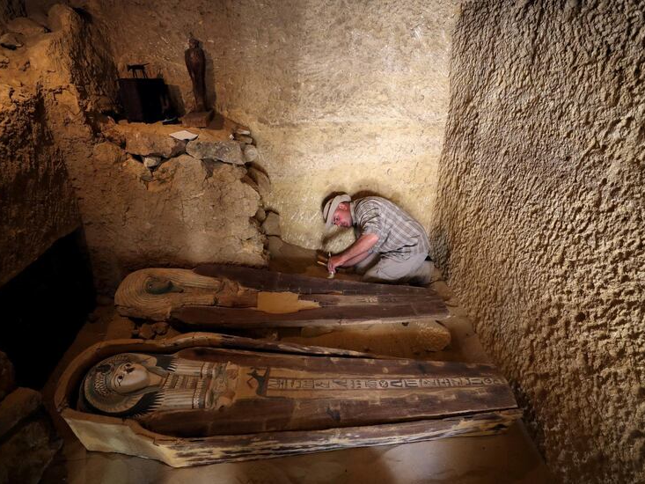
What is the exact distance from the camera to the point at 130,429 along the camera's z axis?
71.6 inches

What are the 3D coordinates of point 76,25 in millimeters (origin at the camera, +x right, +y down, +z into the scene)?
(-2137, -1880, 2797)

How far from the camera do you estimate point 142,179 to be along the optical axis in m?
2.95

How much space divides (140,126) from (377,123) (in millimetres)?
2353

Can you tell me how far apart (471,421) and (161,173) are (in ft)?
10.3

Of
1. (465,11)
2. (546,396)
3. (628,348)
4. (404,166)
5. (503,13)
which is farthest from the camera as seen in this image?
(404,166)

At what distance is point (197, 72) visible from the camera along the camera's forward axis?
3150mm

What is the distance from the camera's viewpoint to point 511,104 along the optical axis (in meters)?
2.54

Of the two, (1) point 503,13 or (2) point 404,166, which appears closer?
(1) point 503,13

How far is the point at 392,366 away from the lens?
8.00 ft

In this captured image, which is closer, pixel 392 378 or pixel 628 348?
pixel 628 348

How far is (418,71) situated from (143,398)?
3.64m

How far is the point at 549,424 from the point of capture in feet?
6.99

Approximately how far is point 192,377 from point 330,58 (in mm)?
3087

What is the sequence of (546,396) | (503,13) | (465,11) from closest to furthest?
1. (546,396)
2. (503,13)
3. (465,11)

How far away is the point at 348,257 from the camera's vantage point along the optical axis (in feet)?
11.2

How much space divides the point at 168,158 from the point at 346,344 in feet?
7.74

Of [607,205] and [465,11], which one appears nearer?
[607,205]

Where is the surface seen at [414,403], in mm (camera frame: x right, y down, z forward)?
(606, 1064, 2206)

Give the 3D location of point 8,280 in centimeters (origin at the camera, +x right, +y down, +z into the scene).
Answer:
(-210, 26, 214)

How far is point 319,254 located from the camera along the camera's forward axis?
4.13 m

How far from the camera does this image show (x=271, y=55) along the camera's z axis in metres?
3.30

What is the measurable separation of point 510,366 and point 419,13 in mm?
3173
